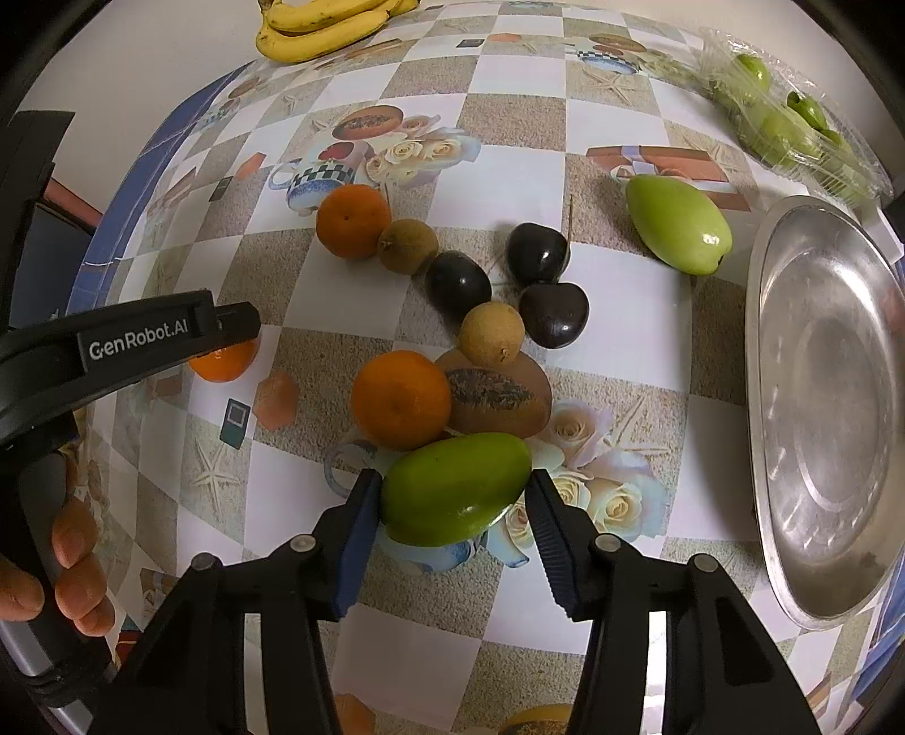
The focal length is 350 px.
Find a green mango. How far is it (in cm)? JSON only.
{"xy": [451, 488], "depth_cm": 10.4}
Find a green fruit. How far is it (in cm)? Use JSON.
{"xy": [677, 220], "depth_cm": 10.7}
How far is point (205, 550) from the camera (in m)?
0.16
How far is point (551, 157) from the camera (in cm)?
15.3
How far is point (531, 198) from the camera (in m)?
0.15
